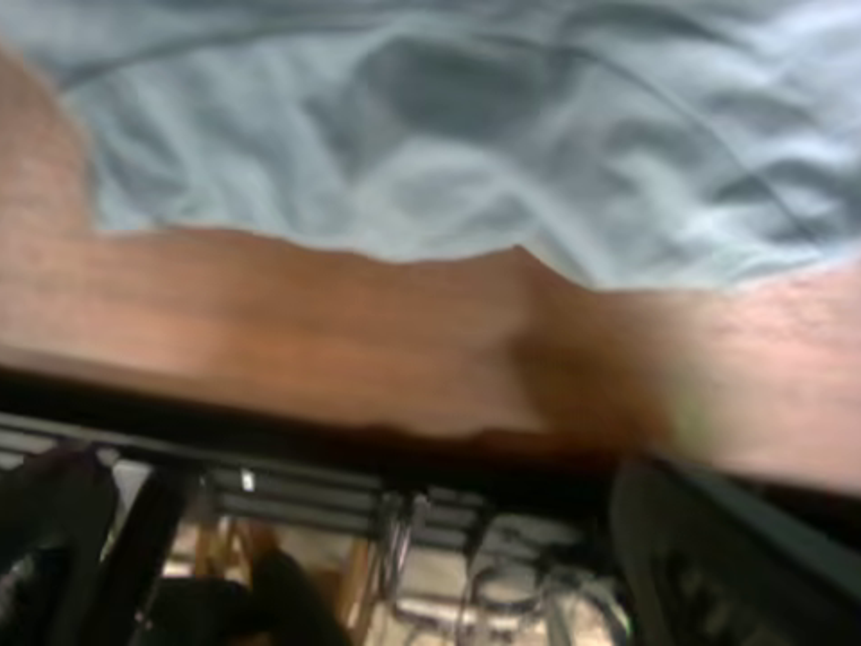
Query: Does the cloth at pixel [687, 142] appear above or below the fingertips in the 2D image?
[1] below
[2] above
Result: 2
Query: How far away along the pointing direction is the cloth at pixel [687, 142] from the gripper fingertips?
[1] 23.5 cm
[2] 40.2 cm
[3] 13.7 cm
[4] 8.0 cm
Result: 4
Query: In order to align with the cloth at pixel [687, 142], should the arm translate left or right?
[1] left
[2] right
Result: 2
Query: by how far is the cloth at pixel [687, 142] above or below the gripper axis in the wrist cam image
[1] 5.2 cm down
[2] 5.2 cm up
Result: 2
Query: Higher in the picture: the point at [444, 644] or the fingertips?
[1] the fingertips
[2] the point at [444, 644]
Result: 1
